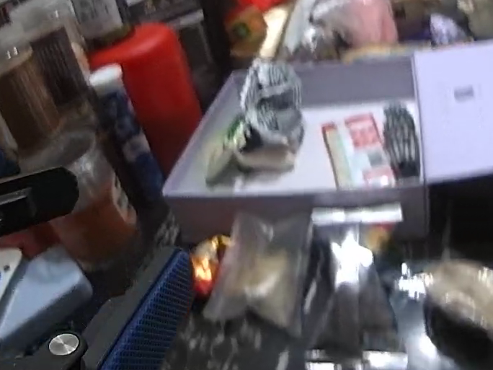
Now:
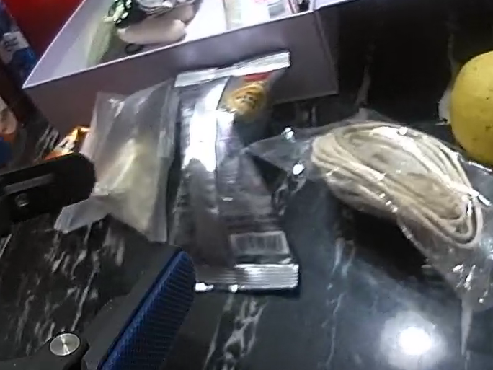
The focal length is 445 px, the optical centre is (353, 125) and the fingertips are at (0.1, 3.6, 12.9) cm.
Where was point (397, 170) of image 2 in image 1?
[483, 299]
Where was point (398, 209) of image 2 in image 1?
[486, 325]
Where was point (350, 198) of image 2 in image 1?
[454, 317]
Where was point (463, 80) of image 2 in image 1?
out of view
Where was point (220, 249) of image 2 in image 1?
[354, 344]
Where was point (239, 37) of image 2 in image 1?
[365, 192]
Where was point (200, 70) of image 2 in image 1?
[331, 210]
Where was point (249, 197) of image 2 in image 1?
[380, 311]
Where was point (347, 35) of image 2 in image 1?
[431, 188]
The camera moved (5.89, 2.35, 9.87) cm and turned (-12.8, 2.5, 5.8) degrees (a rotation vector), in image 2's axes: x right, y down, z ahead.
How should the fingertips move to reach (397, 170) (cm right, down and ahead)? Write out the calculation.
Same point in image 1: (483, 299)
Lens distortion: too large to triangulate
Estimated depth ≈ 17.5 cm
Right of the camera = (x − centre x) × depth ÷ focal length = (397 − 353) × 17.5 ÷ 445 = 1.7 cm
Down from the camera = (y − centre y) × depth ÷ focal length = (170 − 125) × 17.5 ÷ 445 = 1.8 cm
Offset = (right, down, depth) − fingertips = (1.7, 1.8, 17.5) − (0.1, 3.6, 12.9) = (1.6, -1.8, 4.6) cm
If I closed now, would that point be between the fingertips? no
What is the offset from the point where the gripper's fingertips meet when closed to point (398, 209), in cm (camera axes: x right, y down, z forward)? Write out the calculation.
Same point in image 1: (486, 325)
Lens distortion: too large to triangulate
Estimated depth ≈ 16.6 cm
Right of the camera = (x − centre x) × depth ÷ focal length = (398 − 353) × 16.6 ÷ 445 = 1.7 cm
Down from the camera = (y − centre y) × depth ÷ focal length = (209 − 125) × 16.6 ÷ 445 = 3.1 cm
Offset = (right, down, depth) − fingertips = (1.7, 3.1, 16.6) − (0.1, 3.6, 12.9) = (1.6, -0.5, 3.7) cm
If I closed now, would that point be between the fingertips? no
